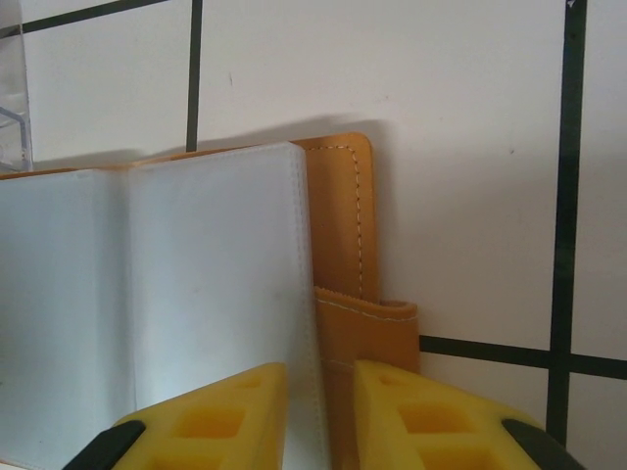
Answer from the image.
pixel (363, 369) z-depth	8 cm
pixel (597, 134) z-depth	8 cm
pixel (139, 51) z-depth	13 cm
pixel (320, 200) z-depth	10 cm
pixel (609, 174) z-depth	8 cm
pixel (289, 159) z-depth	9 cm
